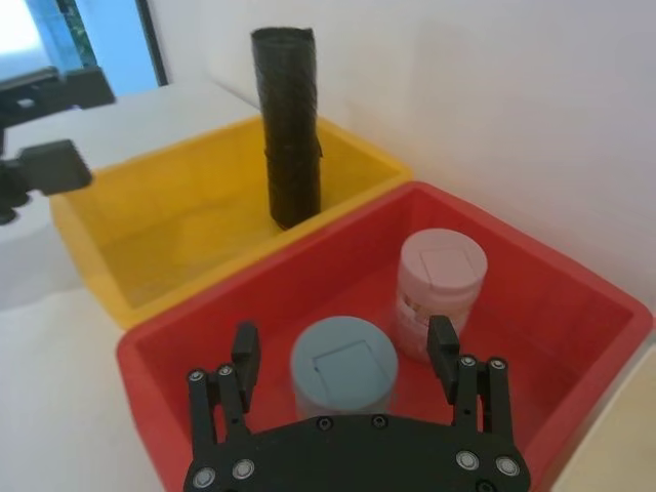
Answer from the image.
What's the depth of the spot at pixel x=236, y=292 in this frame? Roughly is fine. ~0.24 m
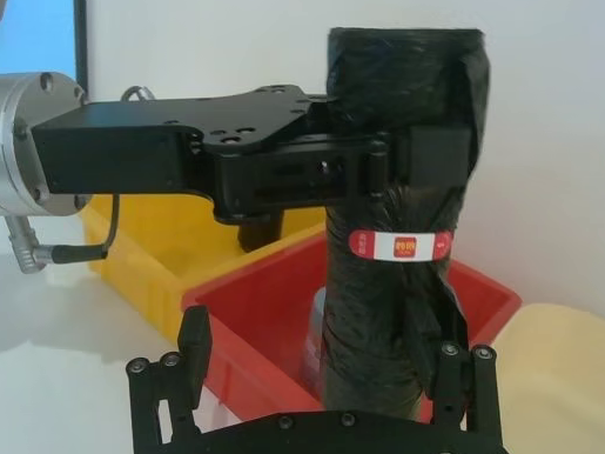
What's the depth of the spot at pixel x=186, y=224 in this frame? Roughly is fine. ~0.53 m
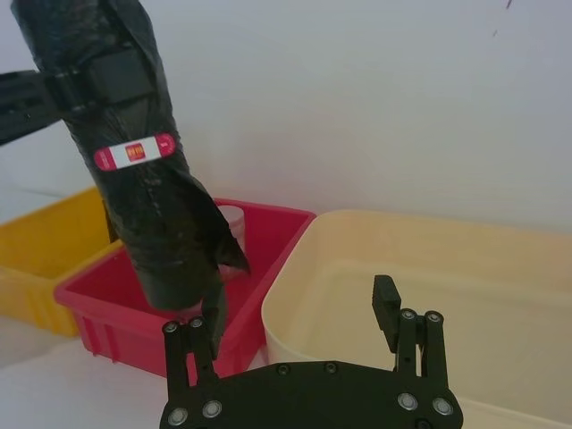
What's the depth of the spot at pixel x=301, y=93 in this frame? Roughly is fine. ~0.45 m
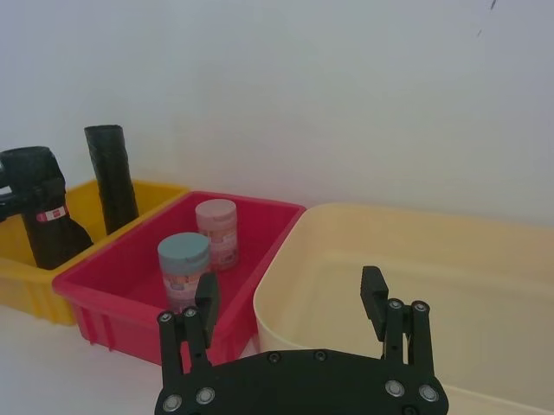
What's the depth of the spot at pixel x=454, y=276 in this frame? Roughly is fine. ~0.41 m
